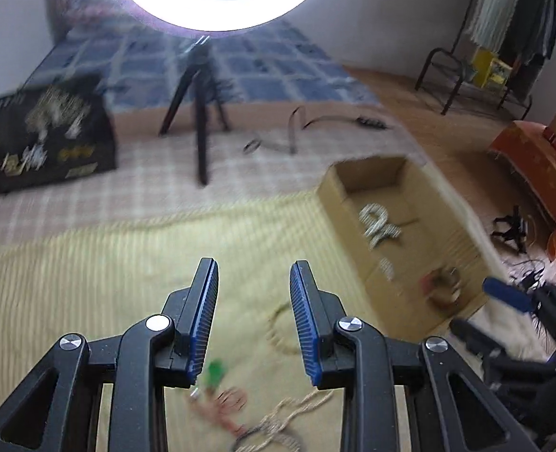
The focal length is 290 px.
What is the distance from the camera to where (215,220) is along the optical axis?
1.201ft

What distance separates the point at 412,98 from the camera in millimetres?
1631

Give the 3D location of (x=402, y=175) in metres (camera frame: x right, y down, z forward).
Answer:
(0.211, -0.080, 0.454)

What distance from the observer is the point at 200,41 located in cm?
30.4

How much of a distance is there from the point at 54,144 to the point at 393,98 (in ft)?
5.67

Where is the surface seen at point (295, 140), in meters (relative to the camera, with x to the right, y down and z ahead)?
(0.033, -0.153, 0.508)

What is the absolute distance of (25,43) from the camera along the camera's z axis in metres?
0.48

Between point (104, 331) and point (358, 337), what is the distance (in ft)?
0.91

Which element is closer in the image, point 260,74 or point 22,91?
point 22,91

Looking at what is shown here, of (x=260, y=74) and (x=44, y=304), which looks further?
(x=260, y=74)

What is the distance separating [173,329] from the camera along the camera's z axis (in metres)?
0.08

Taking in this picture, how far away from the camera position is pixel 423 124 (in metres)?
1.43

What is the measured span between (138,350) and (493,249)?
0.59 metres

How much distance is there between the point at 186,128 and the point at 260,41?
64.3 centimetres

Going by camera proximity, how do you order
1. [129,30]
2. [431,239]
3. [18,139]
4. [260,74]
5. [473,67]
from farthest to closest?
[473,67] > [129,30] > [260,74] > [431,239] > [18,139]

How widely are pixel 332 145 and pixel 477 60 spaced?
2.00 meters

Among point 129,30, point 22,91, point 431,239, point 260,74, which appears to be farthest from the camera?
point 129,30

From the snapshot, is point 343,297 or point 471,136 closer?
point 343,297

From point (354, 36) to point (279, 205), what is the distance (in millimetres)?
1720

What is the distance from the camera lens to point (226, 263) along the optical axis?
0.34 metres

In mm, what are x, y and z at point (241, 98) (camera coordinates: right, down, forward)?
(-76, -278, 592)

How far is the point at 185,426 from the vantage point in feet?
0.72

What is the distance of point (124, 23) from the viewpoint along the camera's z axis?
73.3 cm
